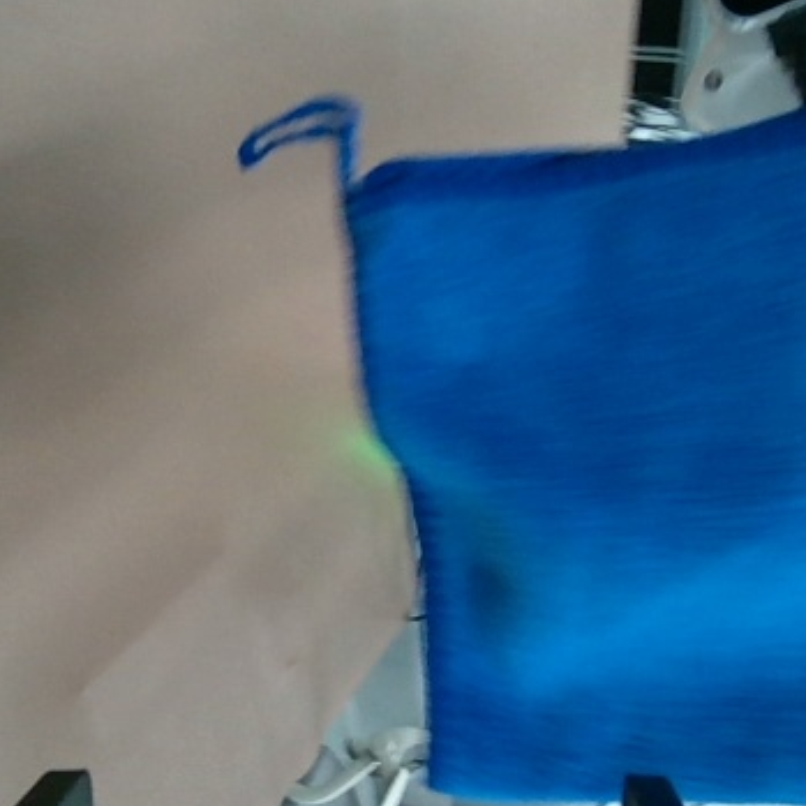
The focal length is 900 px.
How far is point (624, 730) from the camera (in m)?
0.152
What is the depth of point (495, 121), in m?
1.012
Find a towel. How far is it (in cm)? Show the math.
Pixel: (754, 412)
Opposite edges: (687, 144), (747, 799)
Size in the image = √((747 - 687)² + (799 - 144)²) = 658 px
Actual size ≈ 10.7 cm
Distance = focal length × actual size / size in the image = 900 × 10.7 / 658 = 14.6 cm
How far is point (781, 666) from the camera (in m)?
0.145
